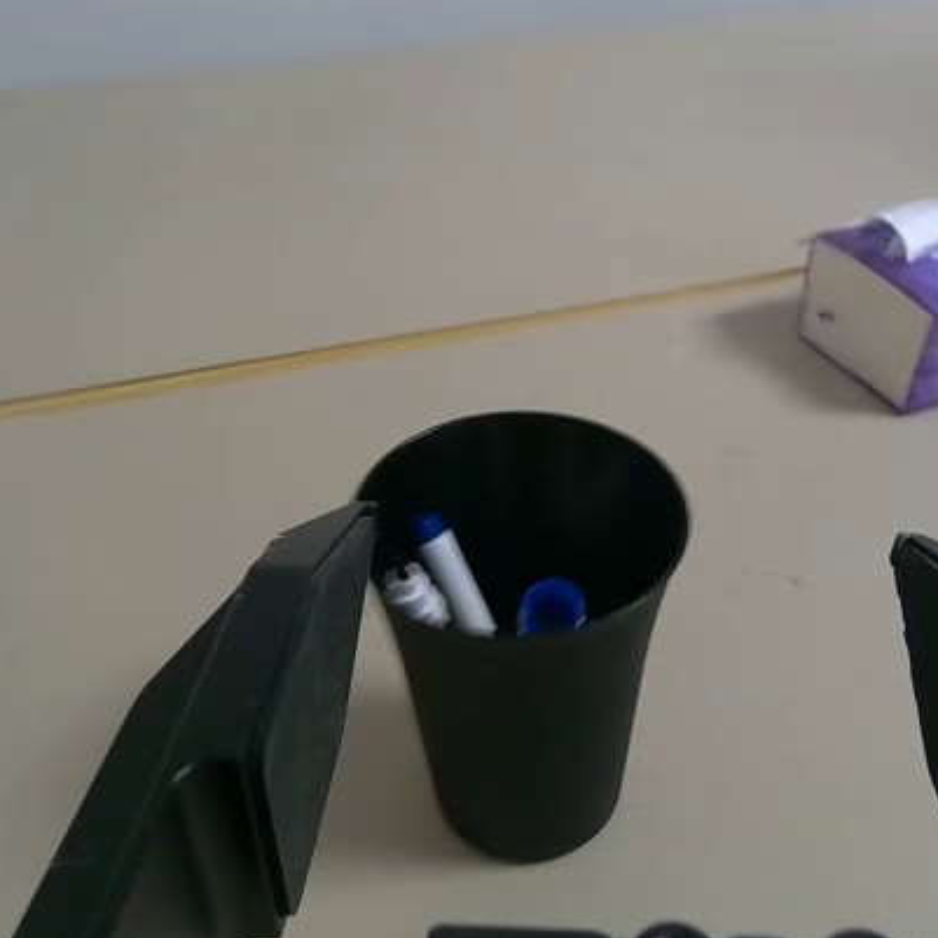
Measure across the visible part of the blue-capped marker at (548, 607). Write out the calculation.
Actual span: about 1.7 cm
Opposite edges: (520, 607), (583, 607)
Apparent span = 583 - 520 = 63 px
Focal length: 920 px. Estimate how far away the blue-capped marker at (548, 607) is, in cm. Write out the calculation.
Depth = focal length * actual span / apparent span = 920 * 1.7 / 63 = 24.8 cm
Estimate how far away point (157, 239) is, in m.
0.59
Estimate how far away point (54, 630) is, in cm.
34.2
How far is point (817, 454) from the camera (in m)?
0.43
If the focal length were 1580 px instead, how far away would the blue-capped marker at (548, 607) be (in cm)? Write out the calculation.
Depth = focal length * actual span / apparent span = 1580 * 1.7 / 63 = 42.6 cm
